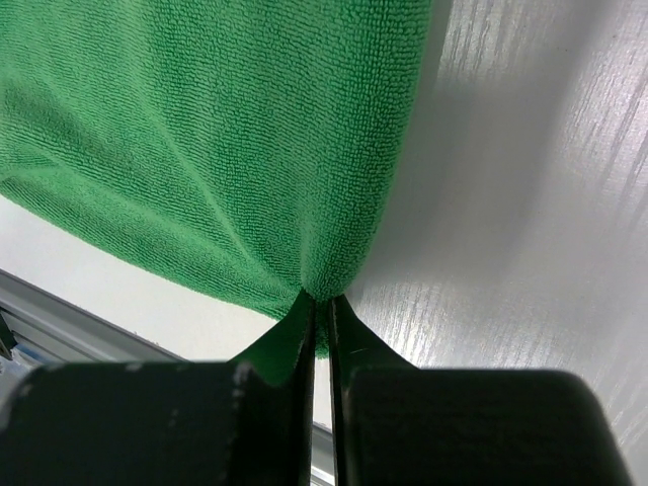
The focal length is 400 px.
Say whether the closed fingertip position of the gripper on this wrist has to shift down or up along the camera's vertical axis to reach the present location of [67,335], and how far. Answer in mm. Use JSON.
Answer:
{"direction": "down", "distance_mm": 61}

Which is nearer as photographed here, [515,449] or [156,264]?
[515,449]

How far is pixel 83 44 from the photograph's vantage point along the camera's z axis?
15.3cm

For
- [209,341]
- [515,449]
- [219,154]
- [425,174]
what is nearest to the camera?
[515,449]

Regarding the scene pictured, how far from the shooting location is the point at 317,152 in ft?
0.409

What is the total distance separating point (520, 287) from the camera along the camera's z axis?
124 millimetres

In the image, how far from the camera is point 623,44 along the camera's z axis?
0.085m

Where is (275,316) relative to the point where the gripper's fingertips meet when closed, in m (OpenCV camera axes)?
(-0.020, 0.017, 0.027)

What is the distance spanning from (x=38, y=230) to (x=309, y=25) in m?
0.240

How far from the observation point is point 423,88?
0.365 feet

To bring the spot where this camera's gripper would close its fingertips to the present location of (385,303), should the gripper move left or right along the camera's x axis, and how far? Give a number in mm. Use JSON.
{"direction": "right", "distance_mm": 25}

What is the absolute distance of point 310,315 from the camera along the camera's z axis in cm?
11.3

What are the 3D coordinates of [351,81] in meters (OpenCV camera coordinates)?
(0.008, -0.044, 0.109)

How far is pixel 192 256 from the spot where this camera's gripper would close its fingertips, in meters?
0.070

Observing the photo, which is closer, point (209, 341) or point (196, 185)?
point (196, 185)

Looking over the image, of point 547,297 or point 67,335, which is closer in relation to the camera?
point 547,297

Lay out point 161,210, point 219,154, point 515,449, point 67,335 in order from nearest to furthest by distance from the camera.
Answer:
point 515,449 < point 219,154 < point 161,210 < point 67,335

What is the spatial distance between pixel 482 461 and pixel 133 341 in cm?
29.6

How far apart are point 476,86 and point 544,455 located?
0.094 m

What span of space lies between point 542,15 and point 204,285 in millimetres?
161

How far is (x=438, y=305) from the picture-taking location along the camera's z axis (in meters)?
0.142

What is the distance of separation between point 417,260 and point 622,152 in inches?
2.54

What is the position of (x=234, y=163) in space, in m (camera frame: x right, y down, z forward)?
(-0.032, -0.027, 0.142)

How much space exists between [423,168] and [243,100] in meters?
0.062

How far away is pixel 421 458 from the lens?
3.0 centimetres

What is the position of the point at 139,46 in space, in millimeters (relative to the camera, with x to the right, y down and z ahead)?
(-65, -68, 138)

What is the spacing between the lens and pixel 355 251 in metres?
0.135
